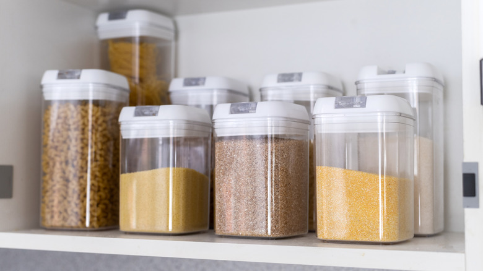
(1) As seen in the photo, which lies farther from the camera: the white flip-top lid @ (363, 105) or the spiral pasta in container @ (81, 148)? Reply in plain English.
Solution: Comparing how far the white flip-top lid @ (363, 105) and the spiral pasta in container @ (81, 148) are from the camera, the farther is the spiral pasta in container.
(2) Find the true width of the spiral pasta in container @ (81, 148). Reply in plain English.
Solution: The width across the spiral pasta in container @ (81, 148) works out to 9.2cm.
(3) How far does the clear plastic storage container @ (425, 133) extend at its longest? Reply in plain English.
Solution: At full length, the clear plastic storage container @ (425, 133) measures close to 19.8cm.
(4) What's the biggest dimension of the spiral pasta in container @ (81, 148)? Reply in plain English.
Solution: The overall length of the spiral pasta in container @ (81, 148) works out to 19.6cm.
